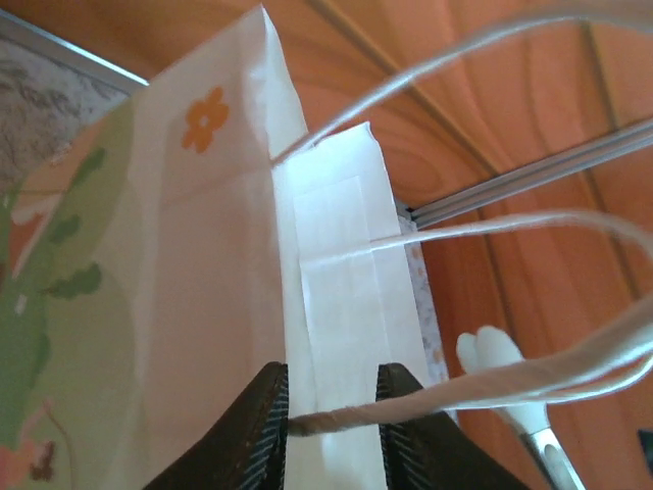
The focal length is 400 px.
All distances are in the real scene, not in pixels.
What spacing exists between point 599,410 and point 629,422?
0.039 m

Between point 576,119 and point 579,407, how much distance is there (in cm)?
47.9

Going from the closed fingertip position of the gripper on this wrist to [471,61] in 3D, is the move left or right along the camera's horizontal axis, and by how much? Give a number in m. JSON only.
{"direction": "right", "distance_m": 0.182}

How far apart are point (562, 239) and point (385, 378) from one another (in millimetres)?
770

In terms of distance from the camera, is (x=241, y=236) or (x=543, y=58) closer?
(x=241, y=236)

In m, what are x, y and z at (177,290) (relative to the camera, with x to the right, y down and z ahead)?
(-0.055, 0.017, 0.146)

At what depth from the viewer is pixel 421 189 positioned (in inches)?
32.61

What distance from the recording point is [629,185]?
0.678 meters

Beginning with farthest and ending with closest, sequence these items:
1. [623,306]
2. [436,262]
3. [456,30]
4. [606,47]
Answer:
[436,262] → [623,306] → [606,47] → [456,30]

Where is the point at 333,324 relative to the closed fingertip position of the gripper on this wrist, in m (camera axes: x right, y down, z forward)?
(0.001, 0.004, 0.088)

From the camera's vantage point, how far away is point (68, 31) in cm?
38.1

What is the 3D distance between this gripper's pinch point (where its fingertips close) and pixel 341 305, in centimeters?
8.9

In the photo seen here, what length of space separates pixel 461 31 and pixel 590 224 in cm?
45.3

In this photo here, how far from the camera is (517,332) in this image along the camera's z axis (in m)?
0.745

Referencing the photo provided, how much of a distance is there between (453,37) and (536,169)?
405 millimetres

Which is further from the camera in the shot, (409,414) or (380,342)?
(380,342)

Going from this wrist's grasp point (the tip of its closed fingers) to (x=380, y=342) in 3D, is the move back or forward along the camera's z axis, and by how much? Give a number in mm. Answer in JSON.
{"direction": "forward", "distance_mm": 81}

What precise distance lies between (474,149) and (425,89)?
0.681 ft

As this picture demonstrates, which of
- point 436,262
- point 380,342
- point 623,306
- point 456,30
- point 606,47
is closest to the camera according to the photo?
point 380,342

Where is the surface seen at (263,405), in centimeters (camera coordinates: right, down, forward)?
(-1.1, 2.8, 7.0)

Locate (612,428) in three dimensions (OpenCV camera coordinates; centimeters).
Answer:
(46.0, 29.7, 63.4)

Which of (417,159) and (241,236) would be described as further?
(417,159)

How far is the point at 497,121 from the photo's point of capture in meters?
0.628

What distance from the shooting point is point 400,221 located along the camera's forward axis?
817 mm

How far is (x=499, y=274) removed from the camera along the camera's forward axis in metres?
0.787

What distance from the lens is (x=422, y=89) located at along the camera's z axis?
540 millimetres

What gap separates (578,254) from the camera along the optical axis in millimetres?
708
